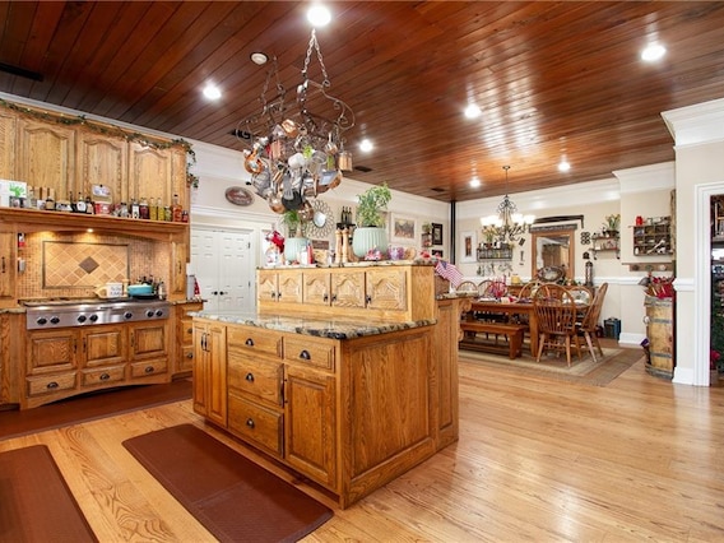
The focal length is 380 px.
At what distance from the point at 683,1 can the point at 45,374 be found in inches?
230

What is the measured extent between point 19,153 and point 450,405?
14.7ft

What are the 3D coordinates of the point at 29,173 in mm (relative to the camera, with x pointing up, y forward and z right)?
(935, 3718, -3180)

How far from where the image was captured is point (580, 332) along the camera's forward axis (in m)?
5.19

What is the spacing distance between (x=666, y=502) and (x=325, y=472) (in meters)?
1.81

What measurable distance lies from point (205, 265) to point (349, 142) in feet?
8.82

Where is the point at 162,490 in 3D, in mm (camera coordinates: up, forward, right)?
(-1251, 2212, -1140)

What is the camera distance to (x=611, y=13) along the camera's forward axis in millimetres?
2576

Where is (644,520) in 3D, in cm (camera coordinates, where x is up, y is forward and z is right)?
(-123, 188, 139)

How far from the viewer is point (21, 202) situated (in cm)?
361

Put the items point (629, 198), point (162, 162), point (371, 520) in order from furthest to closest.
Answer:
point (629, 198) → point (162, 162) → point (371, 520)

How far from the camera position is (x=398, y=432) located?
2318 millimetres

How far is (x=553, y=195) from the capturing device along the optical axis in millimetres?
8074

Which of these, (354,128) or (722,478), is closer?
(722,478)

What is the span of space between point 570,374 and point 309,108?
14.2 ft

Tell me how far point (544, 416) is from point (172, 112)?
16.1 ft

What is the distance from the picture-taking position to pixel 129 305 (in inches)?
160

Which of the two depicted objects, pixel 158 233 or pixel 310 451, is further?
pixel 158 233

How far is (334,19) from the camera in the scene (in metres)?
2.68

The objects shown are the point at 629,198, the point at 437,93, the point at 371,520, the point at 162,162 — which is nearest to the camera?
the point at 371,520

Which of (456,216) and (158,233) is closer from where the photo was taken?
(158,233)

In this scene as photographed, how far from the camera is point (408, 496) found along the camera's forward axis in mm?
2117

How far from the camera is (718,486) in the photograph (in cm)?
216
